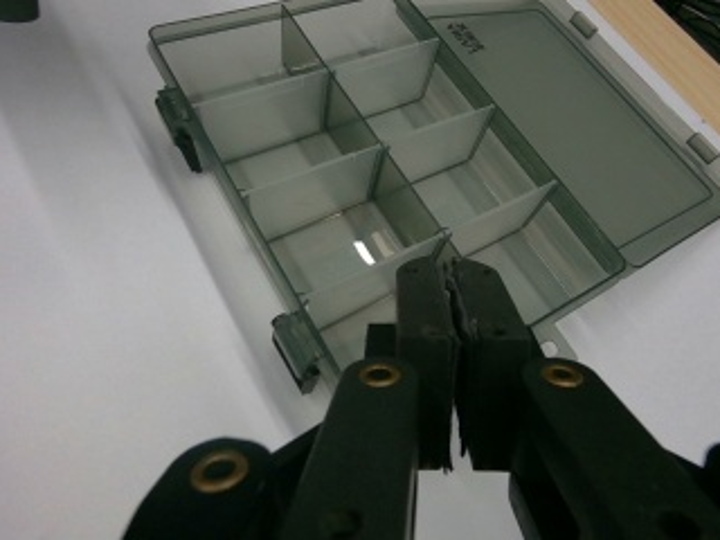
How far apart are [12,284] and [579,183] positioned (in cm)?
27.5

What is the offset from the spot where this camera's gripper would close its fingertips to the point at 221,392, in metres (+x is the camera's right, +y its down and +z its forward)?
(-0.073, 0.042, 0.087)

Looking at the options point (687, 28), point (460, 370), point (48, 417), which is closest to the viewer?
point (460, 370)

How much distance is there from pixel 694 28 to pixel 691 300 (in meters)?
1.70

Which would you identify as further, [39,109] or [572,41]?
[572,41]

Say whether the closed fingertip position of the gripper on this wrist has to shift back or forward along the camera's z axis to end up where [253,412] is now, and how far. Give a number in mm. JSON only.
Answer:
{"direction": "forward", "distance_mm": 84}

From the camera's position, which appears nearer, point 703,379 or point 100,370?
point 100,370

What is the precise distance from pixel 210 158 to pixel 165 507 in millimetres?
174

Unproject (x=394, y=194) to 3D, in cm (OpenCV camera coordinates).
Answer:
(1.6, -3.4, 21.9)

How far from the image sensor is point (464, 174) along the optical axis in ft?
0.85

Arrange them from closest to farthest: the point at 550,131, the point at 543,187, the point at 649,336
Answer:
the point at 543,187 < the point at 649,336 < the point at 550,131

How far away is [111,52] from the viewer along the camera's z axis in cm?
26.9

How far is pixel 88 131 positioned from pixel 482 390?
241 mm

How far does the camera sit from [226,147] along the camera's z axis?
236 millimetres

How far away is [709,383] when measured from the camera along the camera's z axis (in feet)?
0.73

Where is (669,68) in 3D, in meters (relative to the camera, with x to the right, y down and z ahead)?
(0.242, -0.158, 0.361)

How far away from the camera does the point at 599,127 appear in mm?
288

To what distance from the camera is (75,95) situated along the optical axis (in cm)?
25.4

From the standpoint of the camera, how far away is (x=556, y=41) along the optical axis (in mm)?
317

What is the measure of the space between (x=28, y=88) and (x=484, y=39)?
0.838 ft

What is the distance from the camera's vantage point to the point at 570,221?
0.22m

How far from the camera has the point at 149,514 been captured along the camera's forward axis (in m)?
0.05

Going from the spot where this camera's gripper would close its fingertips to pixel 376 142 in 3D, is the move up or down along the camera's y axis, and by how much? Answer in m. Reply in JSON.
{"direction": "up", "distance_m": 0.062}

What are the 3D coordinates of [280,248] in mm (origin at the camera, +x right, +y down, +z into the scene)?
(-36, -10, 229)

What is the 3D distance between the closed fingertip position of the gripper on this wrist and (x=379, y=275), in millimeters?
82

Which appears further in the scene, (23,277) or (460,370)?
(23,277)
